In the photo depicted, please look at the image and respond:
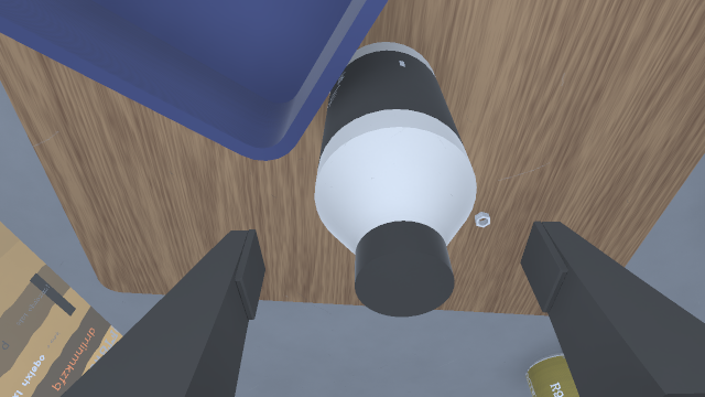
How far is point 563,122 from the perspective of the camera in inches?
9.42

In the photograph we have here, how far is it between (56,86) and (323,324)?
0.273 m

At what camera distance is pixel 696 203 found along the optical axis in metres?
0.276

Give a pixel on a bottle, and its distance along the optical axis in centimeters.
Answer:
[393, 179], 12.8 centimeters

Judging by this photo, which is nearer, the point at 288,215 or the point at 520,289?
the point at 288,215

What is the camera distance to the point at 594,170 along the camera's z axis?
10.22 inches

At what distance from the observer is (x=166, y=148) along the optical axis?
255mm

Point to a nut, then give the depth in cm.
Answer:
(484, 222), 28.5 cm

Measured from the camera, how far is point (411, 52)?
8.16 inches

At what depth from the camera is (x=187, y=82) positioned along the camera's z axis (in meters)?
0.198

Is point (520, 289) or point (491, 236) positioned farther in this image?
point (520, 289)

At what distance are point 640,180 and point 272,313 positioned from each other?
306mm

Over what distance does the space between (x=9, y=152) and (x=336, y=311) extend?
0.268 m

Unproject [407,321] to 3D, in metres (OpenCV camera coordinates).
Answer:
(0.050, 0.113, 0.365)

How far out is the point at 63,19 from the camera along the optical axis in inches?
6.96

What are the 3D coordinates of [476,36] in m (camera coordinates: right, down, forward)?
(0.066, -0.086, 0.210)

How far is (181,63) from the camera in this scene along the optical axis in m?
0.206

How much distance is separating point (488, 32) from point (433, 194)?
12.6cm
